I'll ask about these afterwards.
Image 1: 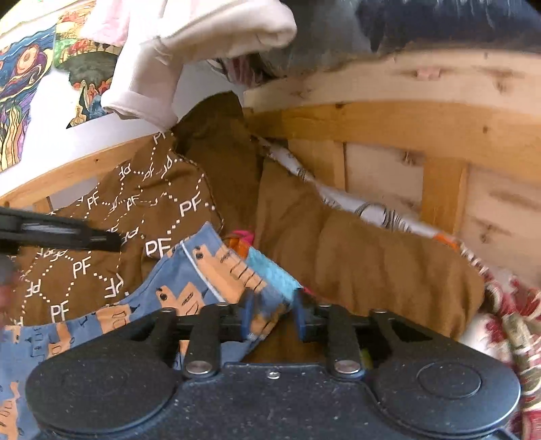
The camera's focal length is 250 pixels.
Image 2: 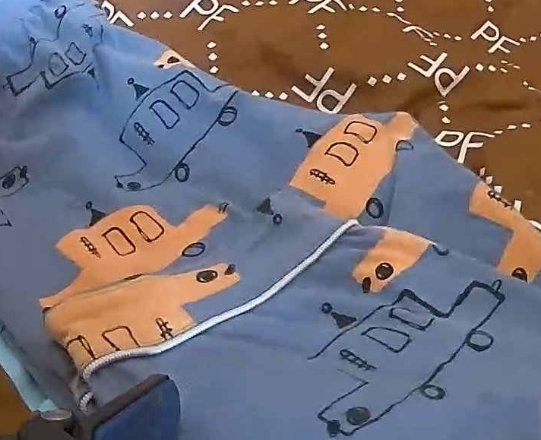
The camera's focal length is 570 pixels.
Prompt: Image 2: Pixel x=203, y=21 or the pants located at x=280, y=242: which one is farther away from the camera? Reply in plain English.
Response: Comparing the pants located at x=280, y=242 and pixel x=203, y=21, the more distant object is pixel x=203, y=21.

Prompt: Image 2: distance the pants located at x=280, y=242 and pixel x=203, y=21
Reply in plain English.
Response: distance from the pants located at x=280, y=242 to pixel x=203, y=21 is roughly 19.5 centimetres

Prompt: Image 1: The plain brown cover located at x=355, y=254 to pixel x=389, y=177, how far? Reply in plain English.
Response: The actual distance between the plain brown cover located at x=355, y=254 and pixel x=389, y=177 is close to 18.9 centimetres.

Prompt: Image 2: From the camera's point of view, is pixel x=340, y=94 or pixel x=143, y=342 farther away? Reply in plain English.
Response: Seen from the camera, of pixel x=143, y=342 and pixel x=340, y=94 the further one is pixel x=340, y=94.

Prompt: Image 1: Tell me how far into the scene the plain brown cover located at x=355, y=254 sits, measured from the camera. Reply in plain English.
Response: The distance from the camera to the plain brown cover located at x=355, y=254 comes out to 15.6 centimetres.

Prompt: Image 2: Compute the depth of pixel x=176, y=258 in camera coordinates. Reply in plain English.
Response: The depth at pixel x=176, y=258 is 23.8 centimetres.

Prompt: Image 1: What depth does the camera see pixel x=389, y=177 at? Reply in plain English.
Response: The image puts pixel x=389, y=177 at a depth of 29.5 centimetres.

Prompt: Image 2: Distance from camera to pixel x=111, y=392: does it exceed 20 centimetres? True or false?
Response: False.

